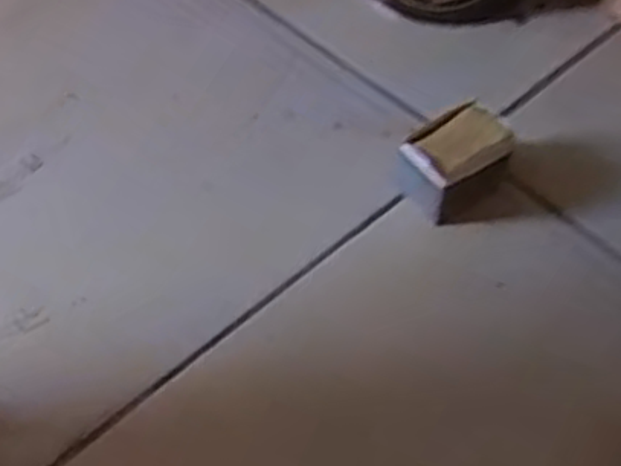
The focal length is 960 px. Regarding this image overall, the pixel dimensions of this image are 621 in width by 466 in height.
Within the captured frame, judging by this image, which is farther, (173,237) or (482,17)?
(482,17)

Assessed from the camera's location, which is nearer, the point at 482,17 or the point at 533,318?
the point at 533,318

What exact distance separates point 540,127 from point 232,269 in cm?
26.9

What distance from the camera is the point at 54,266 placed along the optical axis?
24.84 inches

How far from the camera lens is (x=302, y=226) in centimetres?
65.8

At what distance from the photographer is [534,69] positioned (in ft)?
2.52

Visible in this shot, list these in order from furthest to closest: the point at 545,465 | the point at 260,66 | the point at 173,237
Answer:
the point at 260,66, the point at 173,237, the point at 545,465

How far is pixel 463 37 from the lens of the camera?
783mm

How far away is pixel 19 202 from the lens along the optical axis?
2.185 ft

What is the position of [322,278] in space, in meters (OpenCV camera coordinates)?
(0.008, 0.030, 0.636)

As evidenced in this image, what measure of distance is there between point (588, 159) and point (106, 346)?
0.39 meters

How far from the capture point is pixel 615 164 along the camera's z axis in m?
0.74

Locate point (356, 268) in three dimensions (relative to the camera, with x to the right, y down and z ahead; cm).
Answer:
(3.0, 2.3, 64.1)

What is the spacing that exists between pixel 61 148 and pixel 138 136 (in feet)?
0.19

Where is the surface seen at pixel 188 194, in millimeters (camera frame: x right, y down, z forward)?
(-87, -27, 679)

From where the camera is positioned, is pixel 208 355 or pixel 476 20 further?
pixel 476 20

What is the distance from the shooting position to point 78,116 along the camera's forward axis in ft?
2.36

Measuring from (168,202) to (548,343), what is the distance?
27.0cm

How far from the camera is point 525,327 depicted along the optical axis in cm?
62.2

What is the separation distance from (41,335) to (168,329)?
8.2 centimetres

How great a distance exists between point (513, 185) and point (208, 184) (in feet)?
0.71

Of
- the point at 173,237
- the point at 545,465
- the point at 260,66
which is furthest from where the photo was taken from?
the point at 260,66

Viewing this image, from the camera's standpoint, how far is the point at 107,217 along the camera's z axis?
2.160 ft
